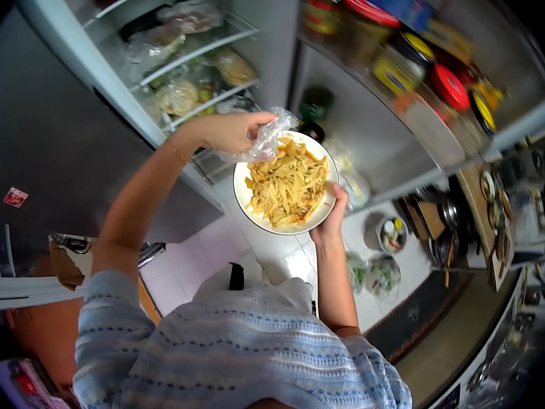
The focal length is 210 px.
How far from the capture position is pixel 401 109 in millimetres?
246

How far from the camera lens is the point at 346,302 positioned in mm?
373

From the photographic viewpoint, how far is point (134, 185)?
23.9cm

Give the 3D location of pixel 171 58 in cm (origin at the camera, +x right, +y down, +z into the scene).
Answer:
(-29.4, -43.5, 45.3)

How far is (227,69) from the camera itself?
69.3cm

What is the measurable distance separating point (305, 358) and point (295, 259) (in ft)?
3.899

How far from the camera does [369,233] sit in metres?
1.402

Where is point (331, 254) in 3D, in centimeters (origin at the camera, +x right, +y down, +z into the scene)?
(11.3, 9.5, 37.8)

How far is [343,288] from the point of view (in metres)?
0.376

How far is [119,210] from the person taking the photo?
0.232m

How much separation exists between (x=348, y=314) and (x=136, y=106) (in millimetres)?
651

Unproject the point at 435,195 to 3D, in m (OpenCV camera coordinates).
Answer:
(0.972, -0.052, 0.965)

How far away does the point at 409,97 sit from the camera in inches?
8.69

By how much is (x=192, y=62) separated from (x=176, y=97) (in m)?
0.226

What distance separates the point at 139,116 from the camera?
0.392 metres

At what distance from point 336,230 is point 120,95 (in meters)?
0.513

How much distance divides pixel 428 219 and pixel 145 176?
1485 millimetres
